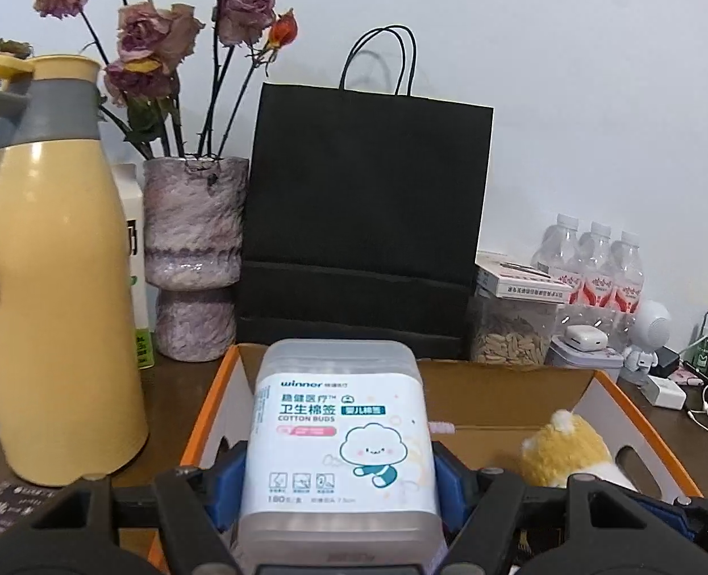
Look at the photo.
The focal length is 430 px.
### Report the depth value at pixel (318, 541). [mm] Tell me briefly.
That's 99 millimetres.

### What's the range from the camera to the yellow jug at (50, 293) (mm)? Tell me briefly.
216 millimetres, roughly.

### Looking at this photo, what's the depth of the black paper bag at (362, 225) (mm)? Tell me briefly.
I'd say 445 millimetres.

